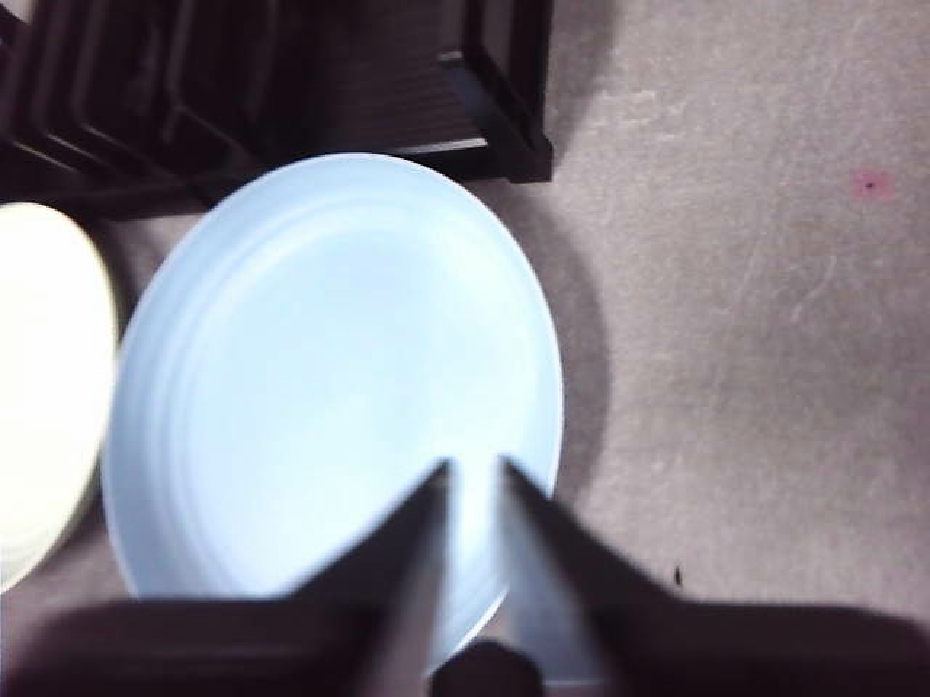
Query: What advance is still needed to bring the fingertips level with the light blue plate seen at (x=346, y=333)? (in meters) Answer in JSON.
Result: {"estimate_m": 0.140}
Query: For alignment with the light blue plate, would you move the gripper left or right? Answer in JSON.
Result: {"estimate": "left"}
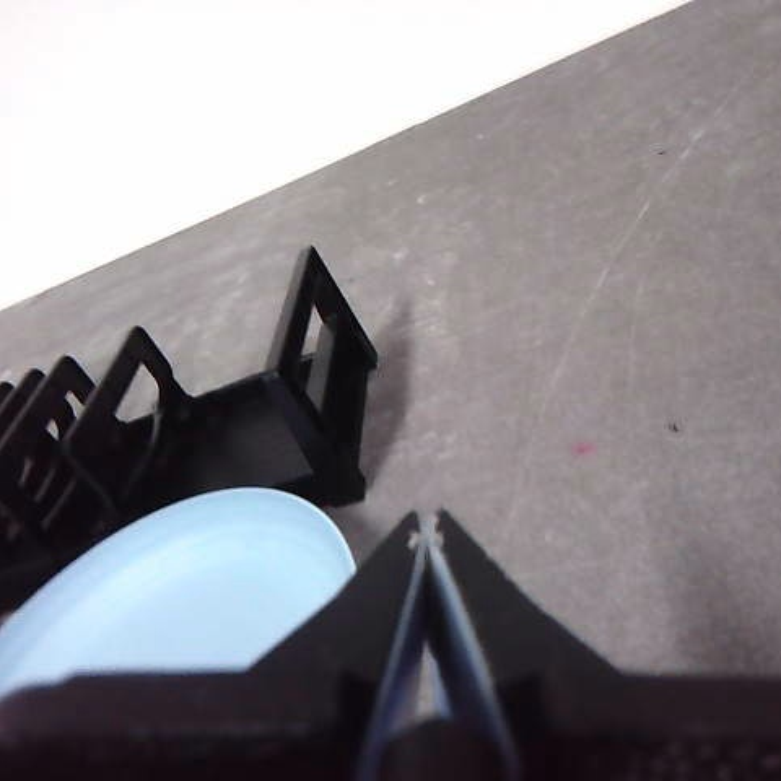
Query: What advance is still needed to bring the fingertips level with the light blue plate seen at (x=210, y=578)? (in meters) Answer in JSON.
Result: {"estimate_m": 0.159}
Query: For alignment with the light blue plate, would you move the gripper left or right? Answer in JSON.
Result: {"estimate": "left"}
